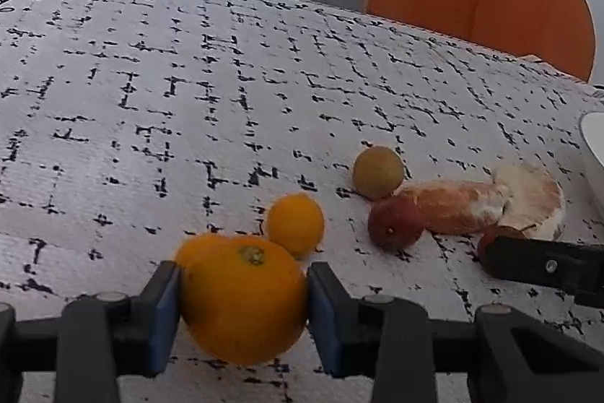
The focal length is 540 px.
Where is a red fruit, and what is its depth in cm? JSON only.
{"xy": [395, 223], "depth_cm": 22.3}
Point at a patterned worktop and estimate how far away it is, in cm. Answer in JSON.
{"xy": [80, 128], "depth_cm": 24.5}
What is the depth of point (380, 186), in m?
0.255
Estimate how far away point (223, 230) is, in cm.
21.9
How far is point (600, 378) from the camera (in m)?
0.062
